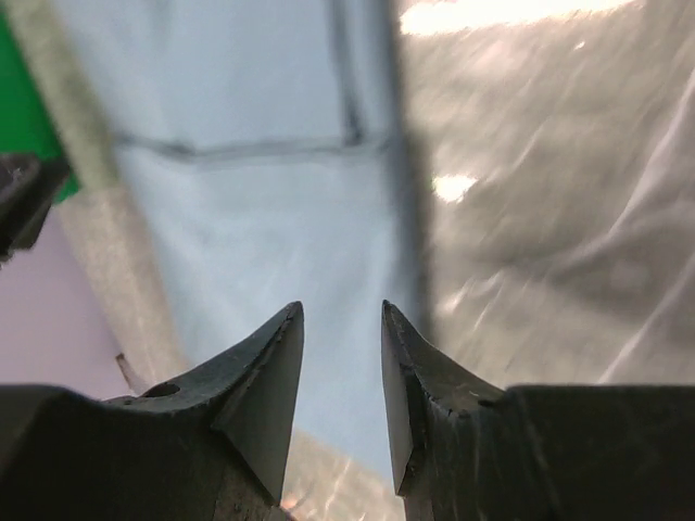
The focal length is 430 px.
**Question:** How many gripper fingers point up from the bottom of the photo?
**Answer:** Two fingers

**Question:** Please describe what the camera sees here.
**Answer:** A light blue cloth with darker blue lines lies on a shiny, wrinkled greyish-brown surface. Dark gripper fingers reach in from the bottom, and parts of a green thing, a dark thing and a pale purple area show at the left edge. The picture is somewhat blurry.

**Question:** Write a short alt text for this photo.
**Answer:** A dark gripper above a pale blue cloth with darker lines on a shiny, wrinkled surface.

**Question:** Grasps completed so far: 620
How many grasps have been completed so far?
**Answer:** 620 grasps

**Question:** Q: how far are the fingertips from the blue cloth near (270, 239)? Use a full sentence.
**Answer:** The straight-line distance between the gripper tips and the blue cloth near (270, 239) is 11.5 centimeters.

